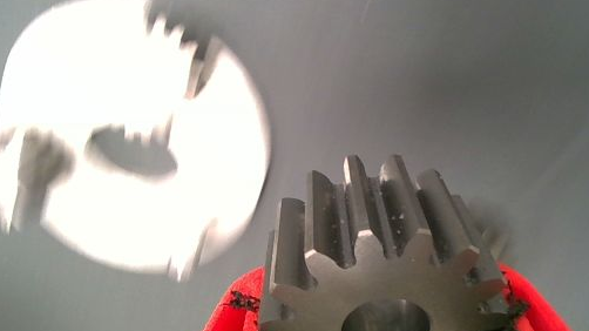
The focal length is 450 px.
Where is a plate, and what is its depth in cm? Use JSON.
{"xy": [131, 132], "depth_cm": 22.4}
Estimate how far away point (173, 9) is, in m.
0.200
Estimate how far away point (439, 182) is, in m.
0.084
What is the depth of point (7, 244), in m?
0.269
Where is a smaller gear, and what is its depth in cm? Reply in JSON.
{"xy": [383, 321], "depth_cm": 8.3}
